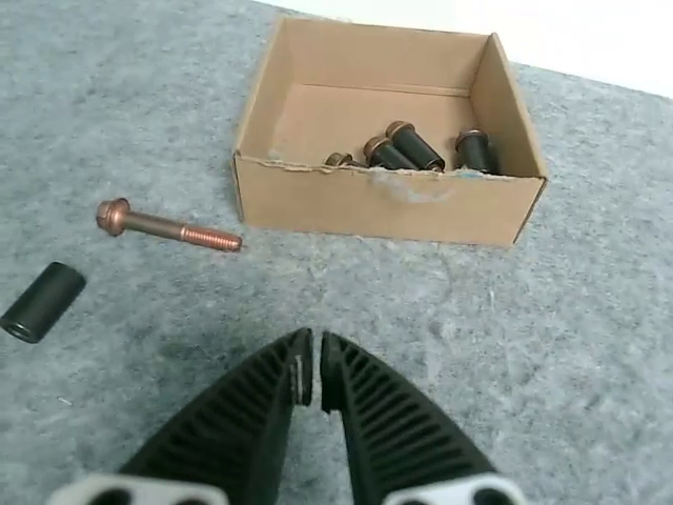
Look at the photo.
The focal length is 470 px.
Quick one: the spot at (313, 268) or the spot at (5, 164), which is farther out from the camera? The spot at (5, 164).
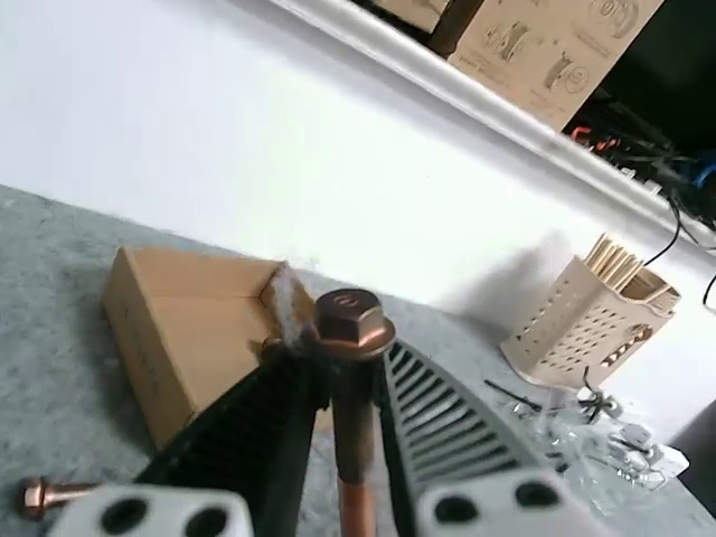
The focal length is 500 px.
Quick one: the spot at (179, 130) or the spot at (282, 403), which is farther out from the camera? The spot at (179, 130).
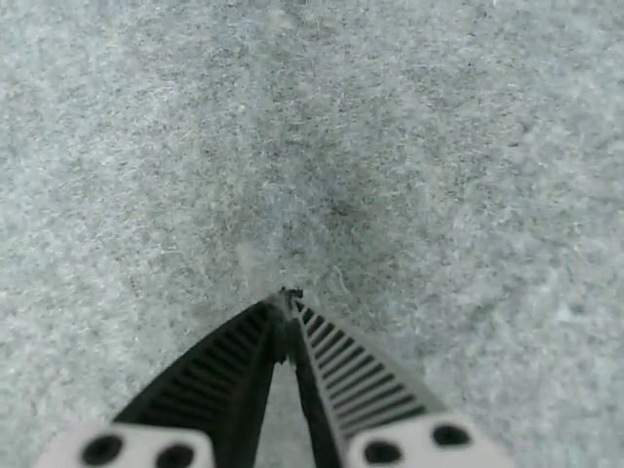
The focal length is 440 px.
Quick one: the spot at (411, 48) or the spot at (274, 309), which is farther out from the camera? The spot at (411, 48).
